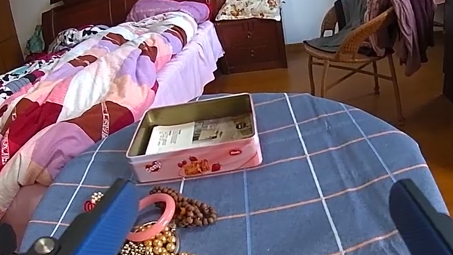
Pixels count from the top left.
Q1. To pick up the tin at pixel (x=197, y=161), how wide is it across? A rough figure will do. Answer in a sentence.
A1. It's about 215 mm across.

